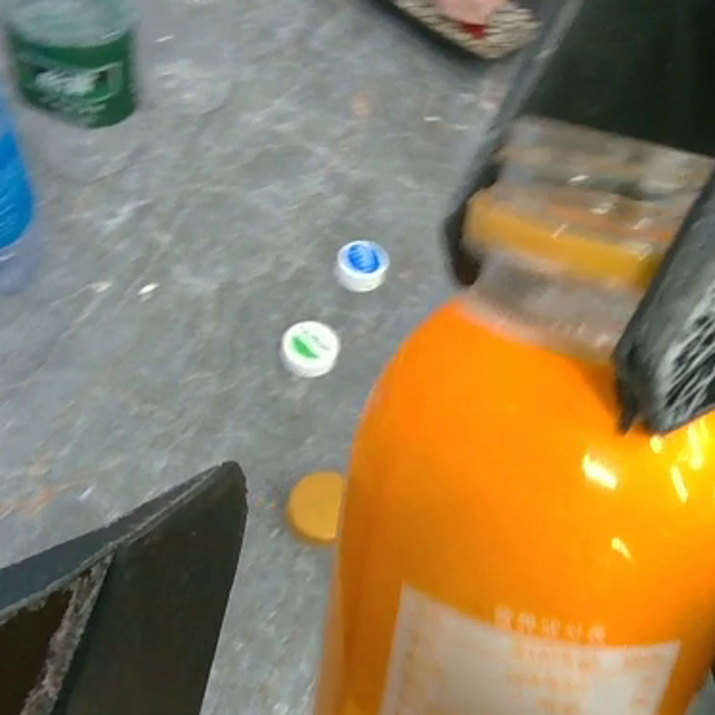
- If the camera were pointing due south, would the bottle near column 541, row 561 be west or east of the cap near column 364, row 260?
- West.
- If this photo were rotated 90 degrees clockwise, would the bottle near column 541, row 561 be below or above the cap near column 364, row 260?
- Below.
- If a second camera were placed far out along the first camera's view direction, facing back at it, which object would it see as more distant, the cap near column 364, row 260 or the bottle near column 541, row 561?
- The bottle.
